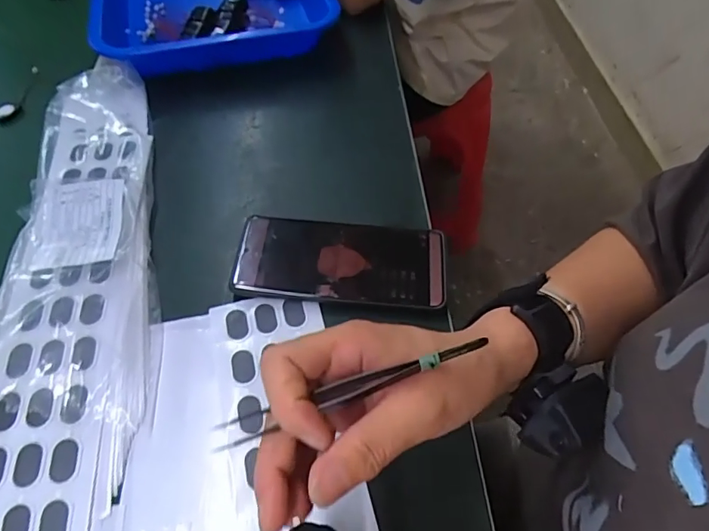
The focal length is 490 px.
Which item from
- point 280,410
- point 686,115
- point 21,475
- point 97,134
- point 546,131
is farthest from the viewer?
point 546,131

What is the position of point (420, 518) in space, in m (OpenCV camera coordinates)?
(0.045, 0.174, 0.340)

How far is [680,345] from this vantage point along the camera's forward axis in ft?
0.813

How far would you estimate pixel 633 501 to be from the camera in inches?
9.53

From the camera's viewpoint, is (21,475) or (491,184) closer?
(21,475)

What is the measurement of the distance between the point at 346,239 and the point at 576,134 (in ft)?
4.584

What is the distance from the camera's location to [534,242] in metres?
1.296

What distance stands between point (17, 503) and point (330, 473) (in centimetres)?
21.3

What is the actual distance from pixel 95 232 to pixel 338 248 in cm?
18.7

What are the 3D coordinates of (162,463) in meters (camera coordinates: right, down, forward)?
(-0.120, 0.124, 0.304)

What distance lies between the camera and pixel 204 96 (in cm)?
52.6

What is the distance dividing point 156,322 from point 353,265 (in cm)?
15.4

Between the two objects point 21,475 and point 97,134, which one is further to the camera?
point 97,134

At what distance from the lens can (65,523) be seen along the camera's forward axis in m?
0.279

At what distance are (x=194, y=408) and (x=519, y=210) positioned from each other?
1.136 meters

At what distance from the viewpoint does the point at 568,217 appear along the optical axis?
4.350 ft

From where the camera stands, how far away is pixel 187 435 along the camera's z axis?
0.314 m

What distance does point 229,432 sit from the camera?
31.4cm

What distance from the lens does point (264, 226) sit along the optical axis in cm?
39.8

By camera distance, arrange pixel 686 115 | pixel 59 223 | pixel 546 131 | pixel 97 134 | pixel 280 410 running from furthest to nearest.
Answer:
pixel 546 131 > pixel 686 115 > pixel 97 134 > pixel 59 223 > pixel 280 410

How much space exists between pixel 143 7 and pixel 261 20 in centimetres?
13.3

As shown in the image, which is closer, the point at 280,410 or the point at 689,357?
the point at 280,410

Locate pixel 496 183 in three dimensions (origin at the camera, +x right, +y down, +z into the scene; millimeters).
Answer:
(373, -215, 1301)
